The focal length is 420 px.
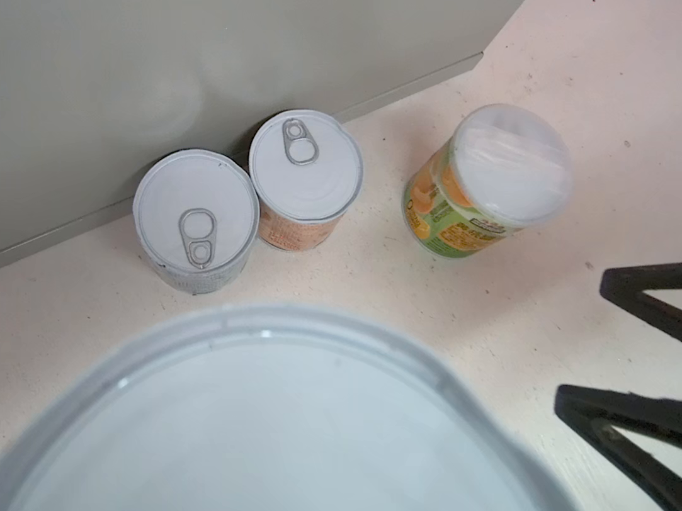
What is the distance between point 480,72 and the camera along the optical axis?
1.325 feet

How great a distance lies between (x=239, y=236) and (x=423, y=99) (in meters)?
0.221

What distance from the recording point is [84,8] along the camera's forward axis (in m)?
0.132

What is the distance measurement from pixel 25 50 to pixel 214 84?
0.310 feet

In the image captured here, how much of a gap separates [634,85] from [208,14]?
0.434 m

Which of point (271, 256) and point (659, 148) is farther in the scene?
point (659, 148)

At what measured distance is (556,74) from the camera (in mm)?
426

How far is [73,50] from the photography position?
14.3 centimetres

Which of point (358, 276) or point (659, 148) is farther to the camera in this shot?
point (659, 148)

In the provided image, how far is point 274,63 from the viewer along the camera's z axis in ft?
0.741

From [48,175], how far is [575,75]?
0.453m

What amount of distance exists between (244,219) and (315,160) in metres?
0.060

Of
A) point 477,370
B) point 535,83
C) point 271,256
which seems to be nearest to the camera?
point 271,256

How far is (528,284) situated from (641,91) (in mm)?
232

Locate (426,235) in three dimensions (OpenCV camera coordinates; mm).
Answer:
(60, -16, 331)

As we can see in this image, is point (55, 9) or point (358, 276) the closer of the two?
point (55, 9)

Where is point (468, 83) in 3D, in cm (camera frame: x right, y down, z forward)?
(11.0, -14.6, 39.7)

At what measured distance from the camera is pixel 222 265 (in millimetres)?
240

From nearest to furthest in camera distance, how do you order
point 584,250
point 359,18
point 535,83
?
1. point 359,18
2. point 584,250
3. point 535,83

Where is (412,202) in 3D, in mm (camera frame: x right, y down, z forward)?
(50, -38, 329)

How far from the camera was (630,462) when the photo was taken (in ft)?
0.570

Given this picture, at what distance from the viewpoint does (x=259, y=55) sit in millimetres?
212

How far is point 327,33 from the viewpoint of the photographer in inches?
9.06
